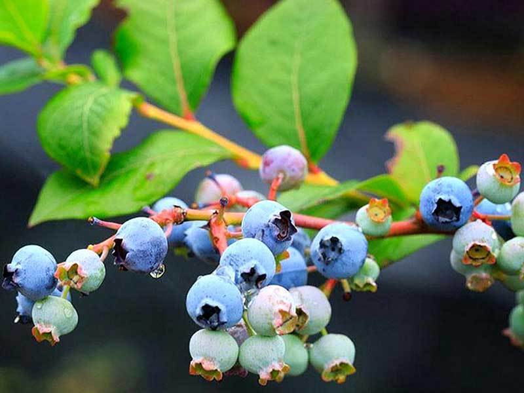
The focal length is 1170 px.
Operator: Find the depth of the ripe blue blueberry at pixel x=139, y=245.
(a) 0.26 m
(b) 0.14 m
(c) 0.91 m
(d) 0.49 m
Robot: a
Operator: how far away is the spot at x=93, y=160 from the camera in this shot
(a) 0.69 m
(b) 0.35 m
Robot: b
Operator: Tell me the distance from the viewpoint to the blueberry at pixel x=446, y=203.
(a) 0.42 m
(b) 0.62 m
(c) 0.19 m
(d) 0.28 m
Robot: d
Operator: Which one is less deep in the scene, the spot at x=188, y=21 or the unripe green berry at pixel x=333, y=357?
(a) the spot at x=188, y=21
(b) the unripe green berry at pixel x=333, y=357
Robot: b
Operator: Which is at a greater distance from the camera, the spot at x=271, y=88 or the spot at x=28, y=288?
(a) the spot at x=271, y=88
(b) the spot at x=28, y=288
Robot: a
